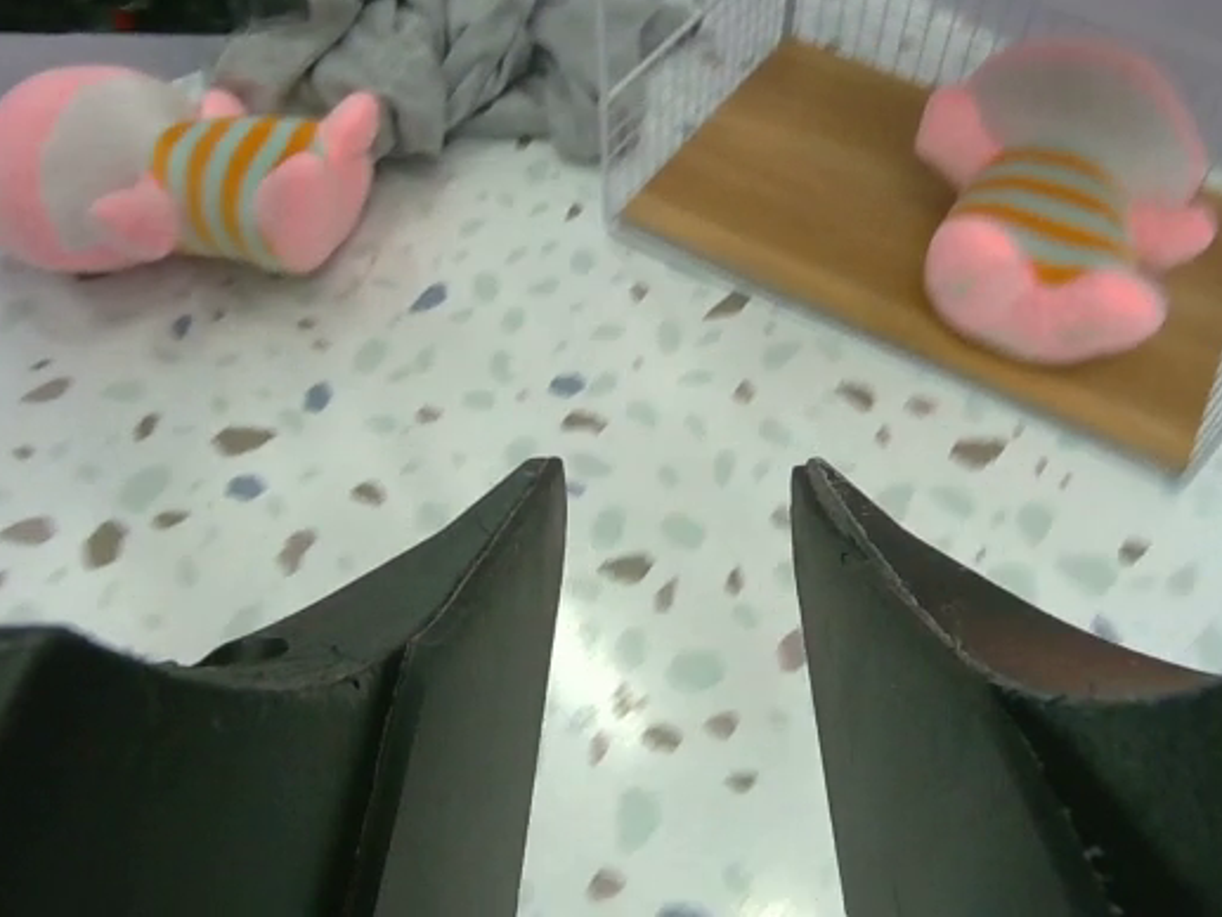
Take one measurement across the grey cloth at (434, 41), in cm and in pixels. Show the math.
Physical size ≈ 19.7 cm
Opposite edges: (233, 39), (594, 43)
Size in the image = √((594 − 233)² + (43 − 39)²) = 361 px
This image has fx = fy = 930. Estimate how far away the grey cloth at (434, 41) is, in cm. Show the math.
Distance from the camera = focal length × physical size / size in the image = 930 × 19.7 / 361 = 50.8 cm
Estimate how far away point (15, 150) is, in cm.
40.1
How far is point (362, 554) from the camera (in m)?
0.378
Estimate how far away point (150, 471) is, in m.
0.400
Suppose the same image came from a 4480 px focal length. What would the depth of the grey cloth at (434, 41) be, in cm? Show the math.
Distance from the camera = focal length × physical size / size in the image = 4480 × 19.7 / 361 = 244.5 cm
